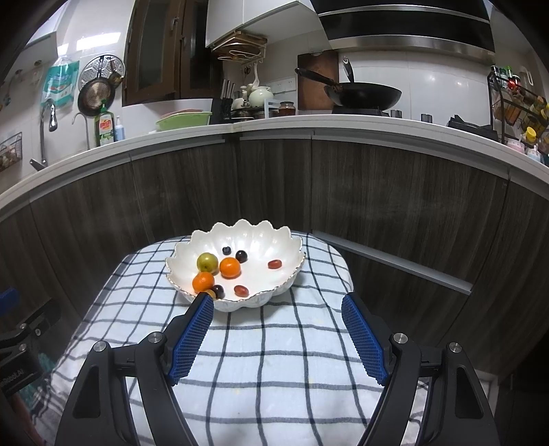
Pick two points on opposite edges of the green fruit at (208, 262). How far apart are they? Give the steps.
Physical span ≈ 4.7 cm
Endpoints: (196, 261), (218, 263)
Apparent span = sqrt((218 - 196)^2 + (263 - 261)^2) = 22 px
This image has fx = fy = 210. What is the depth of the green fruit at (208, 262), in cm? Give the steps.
Distance from the camera = focal length * physical span / apparent span = 210 * 4.7 / 22 = 44.9 cm
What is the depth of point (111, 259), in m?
0.56
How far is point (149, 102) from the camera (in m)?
0.88
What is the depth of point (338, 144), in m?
0.56
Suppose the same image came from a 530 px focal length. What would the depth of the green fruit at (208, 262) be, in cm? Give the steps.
Distance from the camera = focal length * physical span / apparent span = 530 * 4.7 / 22 = 113.2 cm
